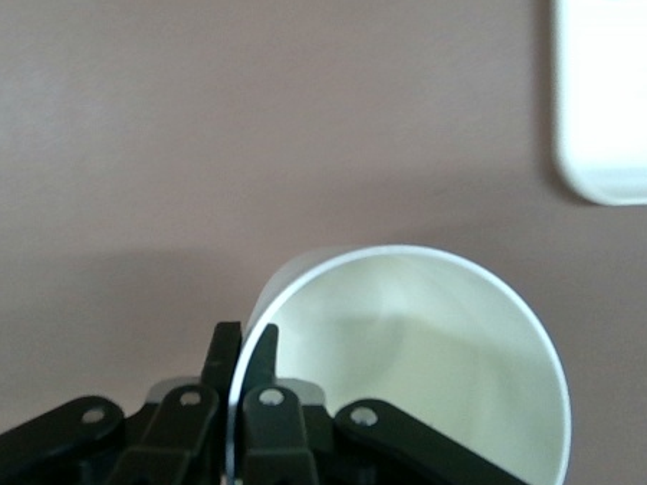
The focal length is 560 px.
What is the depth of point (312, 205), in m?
0.306
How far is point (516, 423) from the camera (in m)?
0.147
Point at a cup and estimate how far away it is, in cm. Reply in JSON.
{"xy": [404, 324], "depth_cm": 19.4}
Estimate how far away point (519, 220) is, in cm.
31.4
